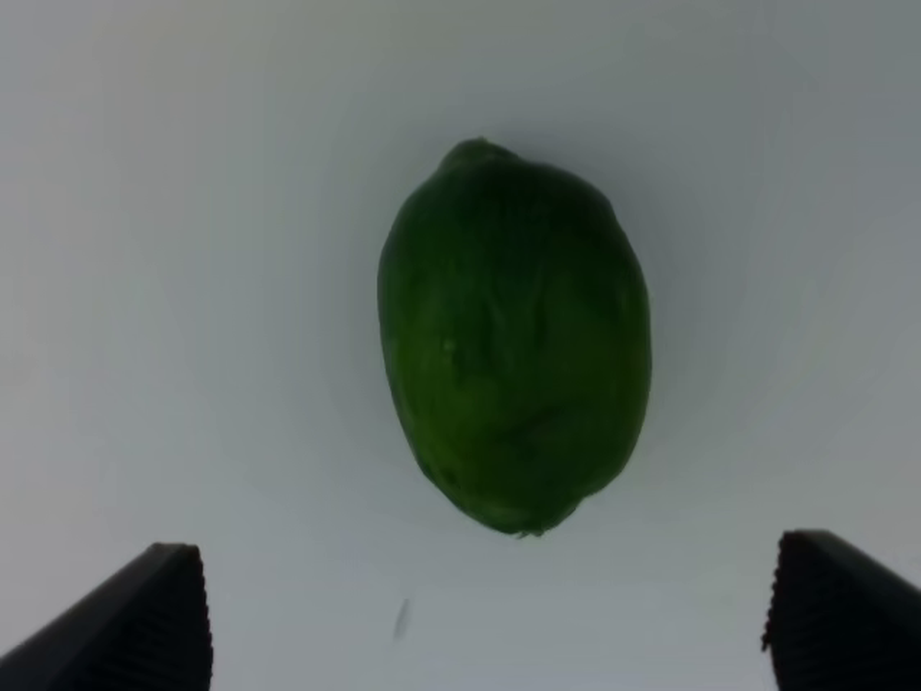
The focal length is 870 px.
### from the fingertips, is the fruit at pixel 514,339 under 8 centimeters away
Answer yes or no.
yes

